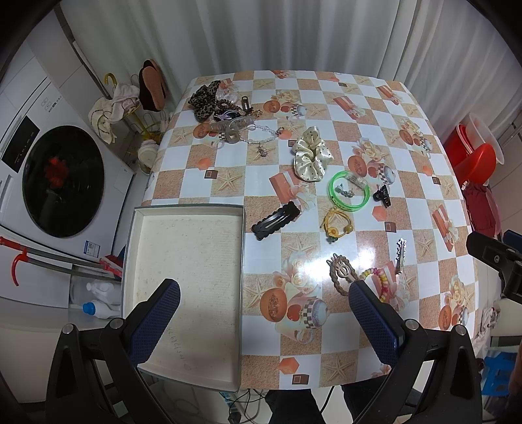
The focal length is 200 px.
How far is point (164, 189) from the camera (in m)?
0.37
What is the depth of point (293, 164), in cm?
36.8
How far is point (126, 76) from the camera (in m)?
0.66
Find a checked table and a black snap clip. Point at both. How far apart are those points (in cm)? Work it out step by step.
Checked table: at (326, 98), depth ≈ 43.5 cm
Black snap clip: at (276, 220), depth ≈ 32.8 cm
Difference in the image plane ≈ 35.3 cm
Depth difference = 43.5 − 32.8 = 10.7 cm
Distance = √(difference in the image plane² + depth difference²) = √(35.3² + 10.7²) = 36.9 cm
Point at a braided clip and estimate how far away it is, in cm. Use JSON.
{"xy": [341, 274], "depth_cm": 29.4}
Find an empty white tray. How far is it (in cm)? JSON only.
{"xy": [189, 280], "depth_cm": 30.1}
